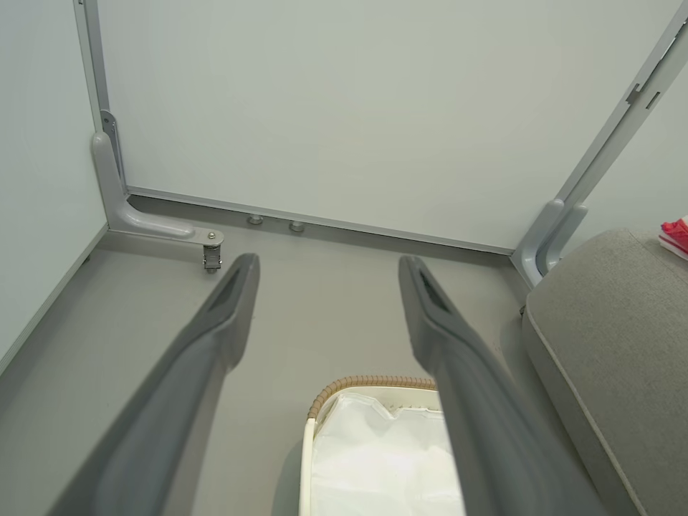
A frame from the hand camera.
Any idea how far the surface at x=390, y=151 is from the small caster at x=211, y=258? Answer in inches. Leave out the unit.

16.4

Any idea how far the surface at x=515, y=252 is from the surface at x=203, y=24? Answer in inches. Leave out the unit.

33.1

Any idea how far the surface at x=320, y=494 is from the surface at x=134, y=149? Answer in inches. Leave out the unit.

26.6

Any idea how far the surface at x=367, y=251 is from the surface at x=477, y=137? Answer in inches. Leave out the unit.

13.9

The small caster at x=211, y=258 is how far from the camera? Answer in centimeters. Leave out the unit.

66.1

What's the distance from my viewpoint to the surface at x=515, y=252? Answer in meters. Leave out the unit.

0.902

